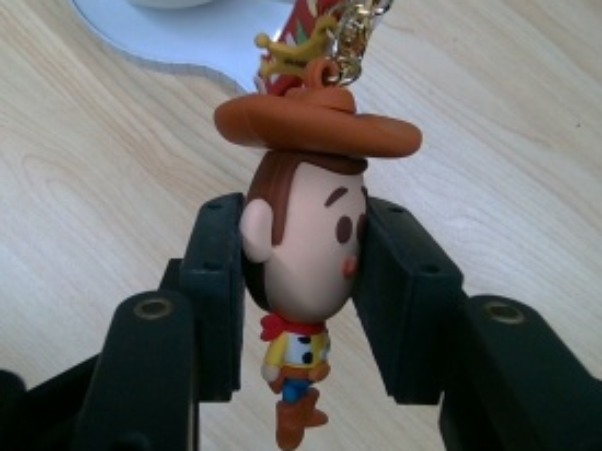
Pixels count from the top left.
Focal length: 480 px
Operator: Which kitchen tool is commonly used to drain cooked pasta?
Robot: A colander
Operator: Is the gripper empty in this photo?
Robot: No, it is holding a small figure.
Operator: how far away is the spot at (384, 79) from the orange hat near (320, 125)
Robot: 23.7 cm
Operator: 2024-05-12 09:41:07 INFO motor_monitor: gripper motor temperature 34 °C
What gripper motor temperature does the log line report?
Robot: The log line reports a gripper motor temperature of 34 °C.
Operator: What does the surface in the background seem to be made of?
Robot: It seems to be made of light wood or a wood-look material.
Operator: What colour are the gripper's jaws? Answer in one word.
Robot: Black
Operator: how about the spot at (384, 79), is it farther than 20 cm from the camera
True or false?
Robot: true
